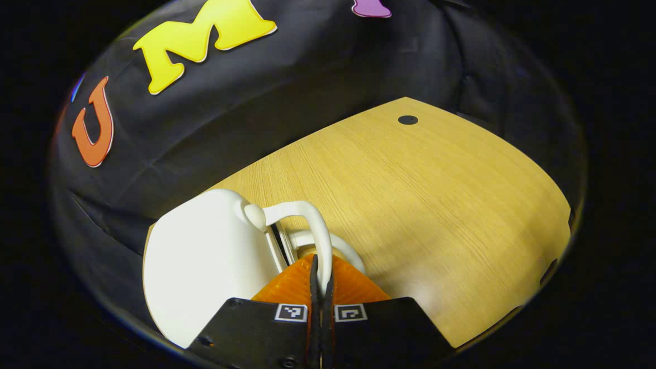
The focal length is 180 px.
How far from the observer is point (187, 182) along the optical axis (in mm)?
386

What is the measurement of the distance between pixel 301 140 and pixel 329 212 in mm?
278

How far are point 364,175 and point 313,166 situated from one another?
122 mm

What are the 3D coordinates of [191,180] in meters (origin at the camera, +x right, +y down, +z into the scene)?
(-0.382, -0.010, 0.390)

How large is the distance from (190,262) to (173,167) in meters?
0.403

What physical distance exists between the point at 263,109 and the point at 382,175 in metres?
0.308

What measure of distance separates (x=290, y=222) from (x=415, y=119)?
1.367 ft

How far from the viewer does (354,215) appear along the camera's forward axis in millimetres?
279

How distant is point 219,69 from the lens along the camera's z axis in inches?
9.65

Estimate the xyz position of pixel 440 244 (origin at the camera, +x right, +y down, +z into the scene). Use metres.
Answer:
(0.159, 0.096, 0.199)

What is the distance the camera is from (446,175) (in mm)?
269

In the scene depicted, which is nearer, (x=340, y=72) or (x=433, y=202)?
(x=433, y=202)

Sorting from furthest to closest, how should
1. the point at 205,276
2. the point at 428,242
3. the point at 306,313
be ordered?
the point at 428,242, the point at 205,276, the point at 306,313

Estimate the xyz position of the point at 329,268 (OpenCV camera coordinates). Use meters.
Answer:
(0.001, 0.064, 0.107)

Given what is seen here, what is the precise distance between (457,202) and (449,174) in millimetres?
66

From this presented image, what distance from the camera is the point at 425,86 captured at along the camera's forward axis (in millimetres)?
444

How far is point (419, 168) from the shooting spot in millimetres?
298

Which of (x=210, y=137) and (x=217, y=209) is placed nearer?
(x=217, y=209)

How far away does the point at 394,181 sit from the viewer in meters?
0.299

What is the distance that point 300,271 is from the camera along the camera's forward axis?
10.8 centimetres

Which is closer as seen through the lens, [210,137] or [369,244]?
[369,244]

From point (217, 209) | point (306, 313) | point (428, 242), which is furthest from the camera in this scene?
point (428, 242)

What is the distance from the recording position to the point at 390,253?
217 millimetres
